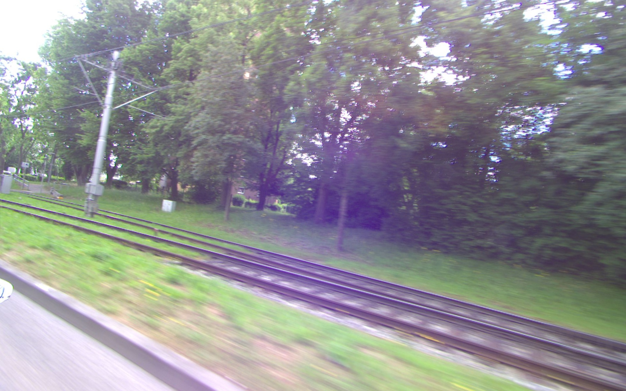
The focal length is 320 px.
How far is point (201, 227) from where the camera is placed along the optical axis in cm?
1859

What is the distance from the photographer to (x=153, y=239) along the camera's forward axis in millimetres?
11698

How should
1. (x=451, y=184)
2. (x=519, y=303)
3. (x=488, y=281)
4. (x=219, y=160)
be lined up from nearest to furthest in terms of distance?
1. (x=519, y=303)
2. (x=488, y=281)
3. (x=451, y=184)
4. (x=219, y=160)

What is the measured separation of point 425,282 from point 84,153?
34.8m

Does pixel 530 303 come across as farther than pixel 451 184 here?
No

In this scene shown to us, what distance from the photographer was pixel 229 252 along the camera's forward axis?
37.3 feet

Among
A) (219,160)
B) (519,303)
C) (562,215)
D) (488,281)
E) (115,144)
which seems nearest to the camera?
(519,303)

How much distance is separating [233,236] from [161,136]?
1255 centimetres

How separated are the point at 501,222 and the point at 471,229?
140 centimetres

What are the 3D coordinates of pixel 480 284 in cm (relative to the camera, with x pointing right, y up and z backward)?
(570, -264, -1104)

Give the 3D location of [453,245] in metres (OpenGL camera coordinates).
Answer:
(6.53, -1.86, -15.15)

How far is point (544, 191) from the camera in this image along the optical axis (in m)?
13.6

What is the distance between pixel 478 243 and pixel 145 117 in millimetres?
27090

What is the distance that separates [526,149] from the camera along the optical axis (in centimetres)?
1445

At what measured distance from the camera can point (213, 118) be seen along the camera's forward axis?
18.7 metres

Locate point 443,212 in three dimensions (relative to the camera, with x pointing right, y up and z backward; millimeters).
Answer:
(5859, -352, -14639)

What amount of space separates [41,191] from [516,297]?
3886 centimetres

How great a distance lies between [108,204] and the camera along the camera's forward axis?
998 inches

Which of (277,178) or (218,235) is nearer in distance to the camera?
(218,235)

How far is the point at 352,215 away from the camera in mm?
23115

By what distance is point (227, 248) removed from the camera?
12.3m

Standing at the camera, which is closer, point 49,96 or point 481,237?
point 481,237

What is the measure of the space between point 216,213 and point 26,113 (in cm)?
3899
